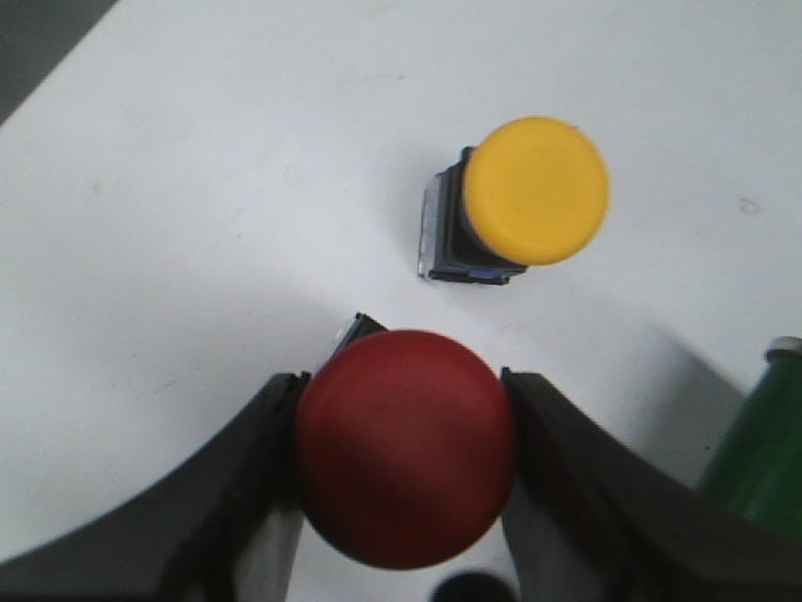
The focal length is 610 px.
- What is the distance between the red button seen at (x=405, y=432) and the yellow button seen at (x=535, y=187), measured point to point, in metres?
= 0.078
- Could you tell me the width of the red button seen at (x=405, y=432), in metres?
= 0.037
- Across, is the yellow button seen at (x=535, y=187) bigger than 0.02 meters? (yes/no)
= yes
